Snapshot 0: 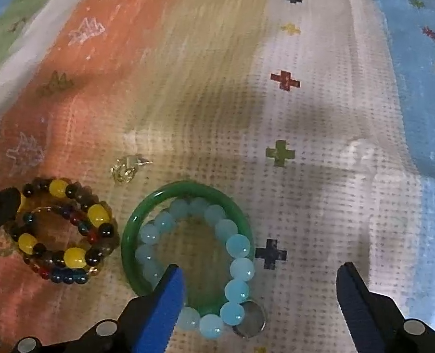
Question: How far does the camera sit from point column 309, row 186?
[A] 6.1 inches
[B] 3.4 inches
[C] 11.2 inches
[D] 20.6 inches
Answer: [A]

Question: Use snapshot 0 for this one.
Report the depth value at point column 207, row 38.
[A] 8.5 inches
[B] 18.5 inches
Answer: [A]

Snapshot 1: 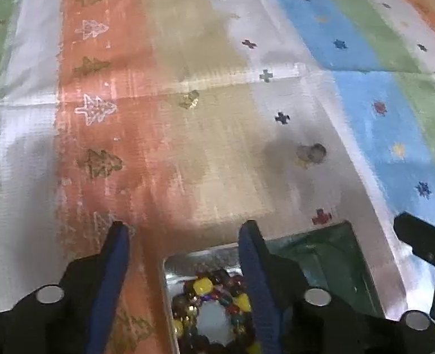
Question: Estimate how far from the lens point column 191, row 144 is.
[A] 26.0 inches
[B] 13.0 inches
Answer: [B]

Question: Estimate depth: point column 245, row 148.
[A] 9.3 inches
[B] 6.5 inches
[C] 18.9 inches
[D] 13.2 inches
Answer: [D]

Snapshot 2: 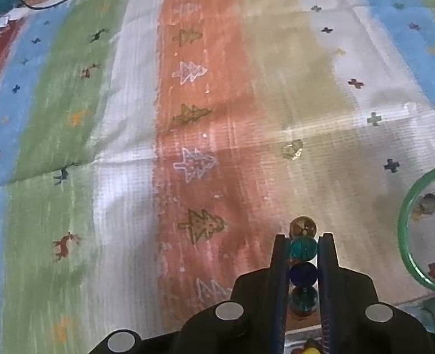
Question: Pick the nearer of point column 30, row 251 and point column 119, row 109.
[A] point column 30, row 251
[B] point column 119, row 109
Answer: [A]

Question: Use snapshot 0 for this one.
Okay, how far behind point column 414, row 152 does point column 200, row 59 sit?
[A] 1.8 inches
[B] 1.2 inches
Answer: [A]

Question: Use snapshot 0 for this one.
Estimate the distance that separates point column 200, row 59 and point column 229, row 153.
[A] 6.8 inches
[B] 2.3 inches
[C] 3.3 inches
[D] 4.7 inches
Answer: [C]

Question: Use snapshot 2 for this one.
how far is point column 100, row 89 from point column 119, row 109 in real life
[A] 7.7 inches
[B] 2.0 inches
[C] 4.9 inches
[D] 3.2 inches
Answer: [B]

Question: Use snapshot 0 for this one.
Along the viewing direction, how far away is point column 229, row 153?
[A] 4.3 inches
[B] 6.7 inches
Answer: [B]

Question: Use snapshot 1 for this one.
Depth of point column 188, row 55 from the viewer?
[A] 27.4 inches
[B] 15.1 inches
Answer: [B]

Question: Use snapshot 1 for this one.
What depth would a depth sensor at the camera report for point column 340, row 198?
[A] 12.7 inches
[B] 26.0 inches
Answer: [A]

